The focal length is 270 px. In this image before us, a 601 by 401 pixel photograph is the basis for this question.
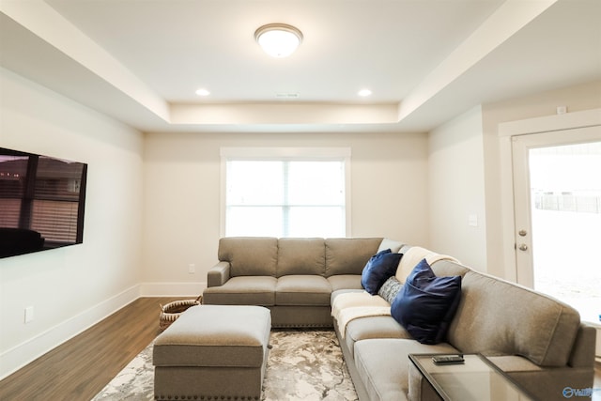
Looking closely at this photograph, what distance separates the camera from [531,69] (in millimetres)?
2271

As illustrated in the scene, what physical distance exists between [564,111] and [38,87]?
15.9 ft

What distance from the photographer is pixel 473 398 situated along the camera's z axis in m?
1.04

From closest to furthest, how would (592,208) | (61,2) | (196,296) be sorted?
(61,2) → (592,208) → (196,296)

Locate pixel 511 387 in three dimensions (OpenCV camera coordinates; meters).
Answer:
(0.83, 0.74, 1.07)

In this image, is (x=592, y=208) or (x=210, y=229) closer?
(x=592, y=208)

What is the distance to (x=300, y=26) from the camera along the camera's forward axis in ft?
6.90

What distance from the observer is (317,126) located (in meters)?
3.82

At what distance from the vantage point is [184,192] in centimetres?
418

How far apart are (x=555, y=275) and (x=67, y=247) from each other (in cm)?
491

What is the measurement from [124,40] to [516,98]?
3.77 meters

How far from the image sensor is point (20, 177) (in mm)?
2191

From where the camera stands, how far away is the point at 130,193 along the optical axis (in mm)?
3857

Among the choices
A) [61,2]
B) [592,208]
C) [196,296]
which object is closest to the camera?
[61,2]

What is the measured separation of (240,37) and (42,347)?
10.7ft

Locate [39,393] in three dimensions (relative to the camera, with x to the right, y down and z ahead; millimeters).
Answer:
(-1854, 1376, 1937)

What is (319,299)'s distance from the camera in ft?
9.48

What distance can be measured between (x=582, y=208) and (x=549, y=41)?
1.67 m

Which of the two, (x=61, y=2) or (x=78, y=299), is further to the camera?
(x=78, y=299)

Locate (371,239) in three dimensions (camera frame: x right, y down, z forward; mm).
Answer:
(946, 526, 3633)

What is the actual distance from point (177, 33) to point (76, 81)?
1065 mm

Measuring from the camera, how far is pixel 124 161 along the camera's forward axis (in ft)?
12.1
